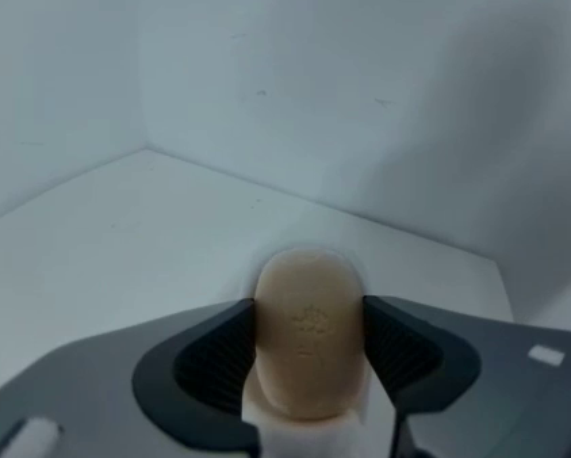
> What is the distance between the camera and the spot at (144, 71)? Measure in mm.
375 millimeters
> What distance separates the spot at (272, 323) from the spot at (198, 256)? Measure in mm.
200 millimeters
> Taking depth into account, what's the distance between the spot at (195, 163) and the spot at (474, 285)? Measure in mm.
578 millimeters
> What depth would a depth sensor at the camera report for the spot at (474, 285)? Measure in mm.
242 millimeters
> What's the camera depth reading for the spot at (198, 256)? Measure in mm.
263 millimeters
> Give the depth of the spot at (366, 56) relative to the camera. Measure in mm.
182 millimeters
